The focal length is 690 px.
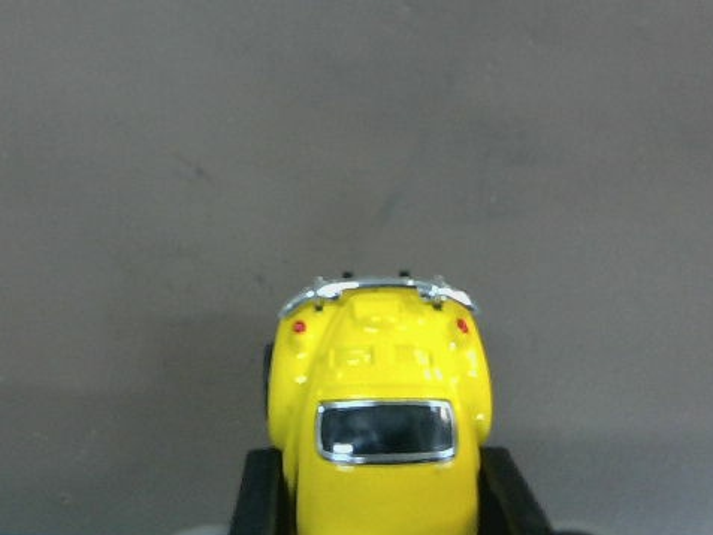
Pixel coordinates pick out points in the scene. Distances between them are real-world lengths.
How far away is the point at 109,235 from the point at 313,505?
0.298 feet

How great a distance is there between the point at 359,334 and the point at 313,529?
36 mm

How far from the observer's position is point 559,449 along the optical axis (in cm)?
20.2

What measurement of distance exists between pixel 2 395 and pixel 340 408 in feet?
0.368

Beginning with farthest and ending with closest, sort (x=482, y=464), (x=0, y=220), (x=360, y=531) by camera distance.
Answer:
(x=0, y=220) > (x=482, y=464) > (x=360, y=531)

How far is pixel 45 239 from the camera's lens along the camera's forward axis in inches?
6.93

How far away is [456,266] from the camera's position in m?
0.184

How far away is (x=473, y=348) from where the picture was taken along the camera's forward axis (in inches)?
5.42

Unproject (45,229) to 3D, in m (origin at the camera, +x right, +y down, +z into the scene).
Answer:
(-0.080, -0.010, 0.175)

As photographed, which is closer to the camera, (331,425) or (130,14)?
(331,425)

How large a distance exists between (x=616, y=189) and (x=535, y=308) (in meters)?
0.038

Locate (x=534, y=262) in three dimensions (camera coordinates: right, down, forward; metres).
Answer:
(0.047, -0.001, 0.185)

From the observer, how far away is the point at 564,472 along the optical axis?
20.4 cm

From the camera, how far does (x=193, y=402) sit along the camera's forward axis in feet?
0.628

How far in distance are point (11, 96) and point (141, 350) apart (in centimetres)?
7.3

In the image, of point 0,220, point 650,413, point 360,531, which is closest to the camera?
point 360,531

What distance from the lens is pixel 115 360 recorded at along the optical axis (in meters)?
0.187

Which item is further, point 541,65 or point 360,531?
point 541,65

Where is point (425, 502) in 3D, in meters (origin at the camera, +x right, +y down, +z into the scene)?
(0.012, 0.042, 0.126)

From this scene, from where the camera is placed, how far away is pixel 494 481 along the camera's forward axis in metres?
0.145

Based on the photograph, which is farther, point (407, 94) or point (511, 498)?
point (407, 94)

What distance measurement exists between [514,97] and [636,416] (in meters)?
0.097

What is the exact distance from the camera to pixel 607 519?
20.9cm
